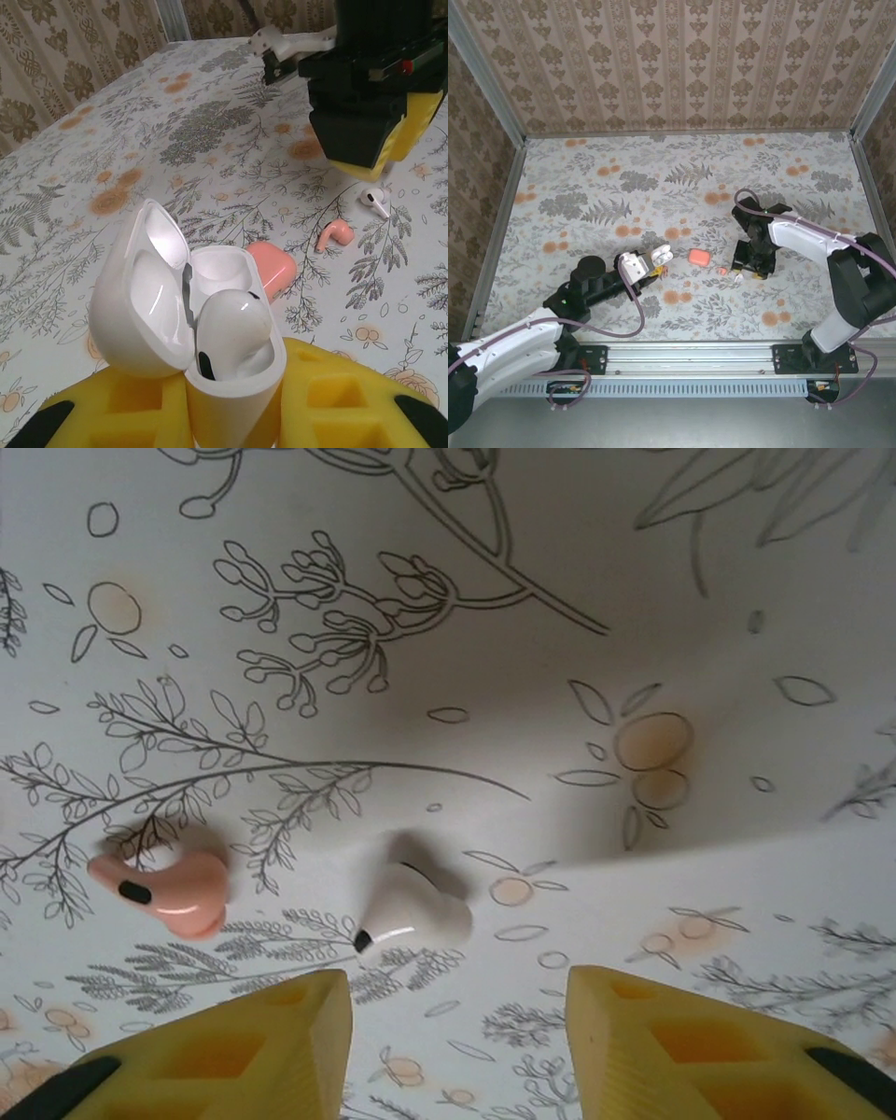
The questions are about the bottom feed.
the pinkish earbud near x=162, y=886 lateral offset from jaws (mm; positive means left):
+59
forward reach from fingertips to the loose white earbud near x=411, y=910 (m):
0.015
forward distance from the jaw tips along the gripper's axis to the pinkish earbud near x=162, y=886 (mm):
20
